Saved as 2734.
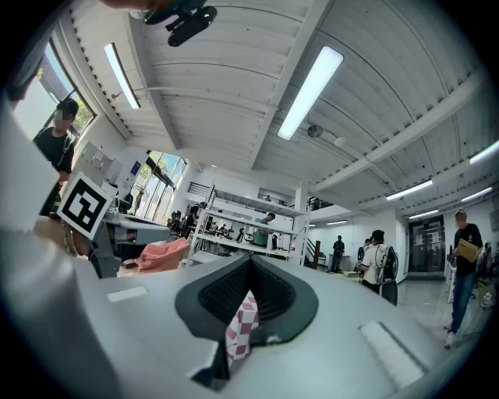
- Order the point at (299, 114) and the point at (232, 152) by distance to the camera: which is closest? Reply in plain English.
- Going with the point at (299, 114).
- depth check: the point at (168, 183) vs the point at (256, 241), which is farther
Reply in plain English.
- It's the point at (168, 183).
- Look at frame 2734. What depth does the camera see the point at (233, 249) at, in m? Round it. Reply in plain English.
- 3.6 m.
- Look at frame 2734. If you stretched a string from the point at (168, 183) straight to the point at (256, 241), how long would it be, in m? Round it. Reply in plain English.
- Approximately 6.1 m.
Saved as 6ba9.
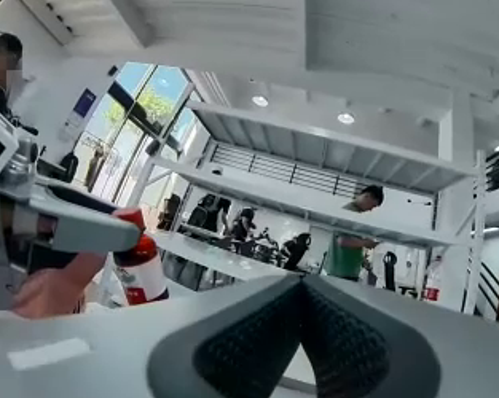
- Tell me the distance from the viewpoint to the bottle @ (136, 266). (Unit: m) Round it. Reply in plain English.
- Roughly 0.2 m from the viewpoint.
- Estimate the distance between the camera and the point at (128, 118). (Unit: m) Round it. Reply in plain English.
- Roughly 5.2 m from the viewpoint.
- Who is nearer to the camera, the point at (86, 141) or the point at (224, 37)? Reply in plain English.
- The point at (224, 37) is the nearer one.
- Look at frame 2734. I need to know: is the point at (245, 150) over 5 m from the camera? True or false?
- False.
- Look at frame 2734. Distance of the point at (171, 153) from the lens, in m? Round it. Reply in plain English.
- Depth: 2.6 m.
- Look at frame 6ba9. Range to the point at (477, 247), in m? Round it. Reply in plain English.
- It's about 0.9 m away.
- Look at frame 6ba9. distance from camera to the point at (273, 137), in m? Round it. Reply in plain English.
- Its depth is about 1.6 m.
